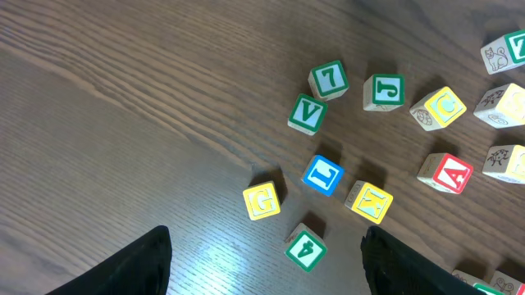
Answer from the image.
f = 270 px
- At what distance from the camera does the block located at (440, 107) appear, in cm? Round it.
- It's 25 centimeters away.
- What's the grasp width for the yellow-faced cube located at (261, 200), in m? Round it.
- roughly 0.03 meters
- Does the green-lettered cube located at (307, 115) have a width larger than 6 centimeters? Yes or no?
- no
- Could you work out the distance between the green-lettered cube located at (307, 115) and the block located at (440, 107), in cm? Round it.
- Around 13 centimeters.
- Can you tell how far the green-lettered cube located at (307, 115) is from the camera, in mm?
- Estimated at 257 millimeters.
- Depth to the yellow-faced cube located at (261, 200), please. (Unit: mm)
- About 255 millimeters from the camera.
